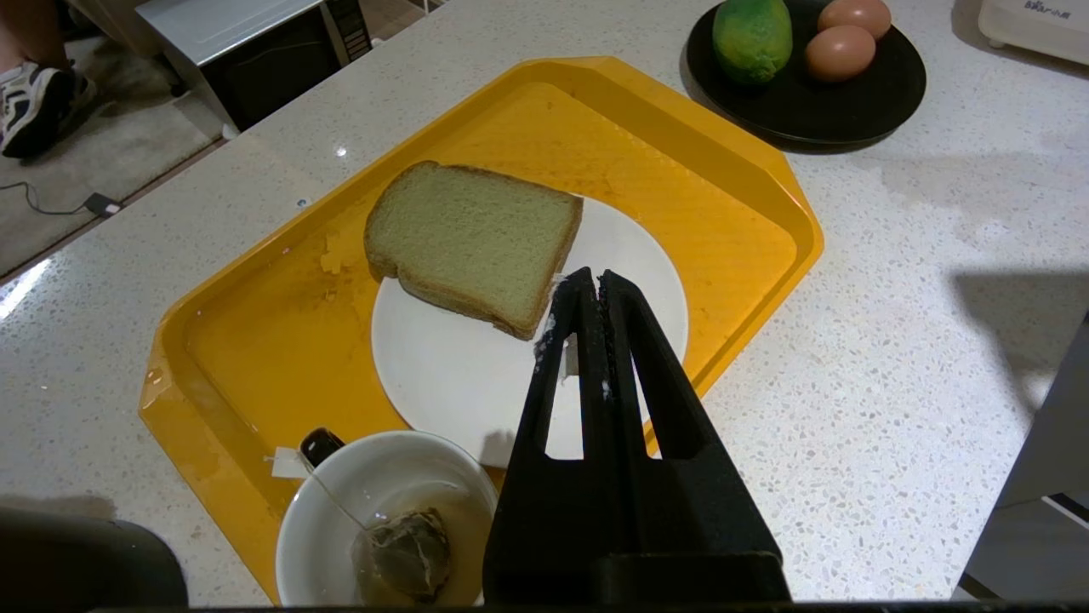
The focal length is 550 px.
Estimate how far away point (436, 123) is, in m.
0.45
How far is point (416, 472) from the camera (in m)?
0.28
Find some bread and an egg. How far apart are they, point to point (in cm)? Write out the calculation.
Bread: pixel (470, 228), depth ≈ 37.8 cm
Egg: pixel (840, 49), depth ≈ 45.3 cm
Offset in the image plane ≈ 34.1 cm
Depth offset = 45.3 − 37.8 = 7.5 cm
Distance = √(offset in the image plane² + depth offset²) = √(34.1² + 7.5²) = 34.9 cm
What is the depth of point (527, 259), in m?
0.37
